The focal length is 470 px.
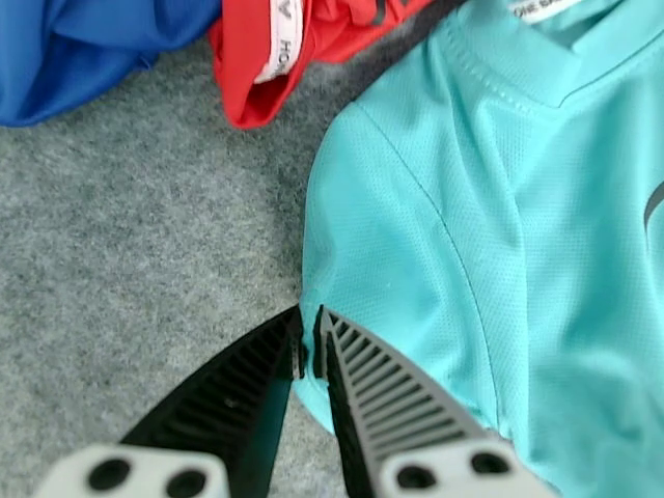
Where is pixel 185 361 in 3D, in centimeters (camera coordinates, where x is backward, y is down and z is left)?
(-17.4, 4.3, 5.1)

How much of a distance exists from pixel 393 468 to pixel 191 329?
11.7 centimetres

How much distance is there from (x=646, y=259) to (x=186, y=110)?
182 millimetres

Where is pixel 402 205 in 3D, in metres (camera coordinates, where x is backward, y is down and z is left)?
(-0.173, -0.014, -0.028)

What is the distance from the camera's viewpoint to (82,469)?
0.070 meters

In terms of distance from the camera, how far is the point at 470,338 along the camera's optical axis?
0.174m

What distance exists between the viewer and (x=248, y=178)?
0.578 ft

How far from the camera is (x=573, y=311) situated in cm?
18.7

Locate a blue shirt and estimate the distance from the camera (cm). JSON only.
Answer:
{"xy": [82, 43], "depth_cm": 15.7}

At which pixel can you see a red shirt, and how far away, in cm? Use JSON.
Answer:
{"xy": [311, 43], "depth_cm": 16.2}

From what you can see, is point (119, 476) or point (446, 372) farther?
point (446, 372)

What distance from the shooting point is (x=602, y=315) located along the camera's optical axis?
0.184 metres

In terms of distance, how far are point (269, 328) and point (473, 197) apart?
96 millimetres

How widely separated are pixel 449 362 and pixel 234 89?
0.123 m

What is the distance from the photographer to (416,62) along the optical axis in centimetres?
17.7

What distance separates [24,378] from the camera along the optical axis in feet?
0.569

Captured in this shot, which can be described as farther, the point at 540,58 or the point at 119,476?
the point at 540,58

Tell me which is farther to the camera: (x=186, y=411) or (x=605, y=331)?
(x=605, y=331)

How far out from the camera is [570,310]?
18.7cm
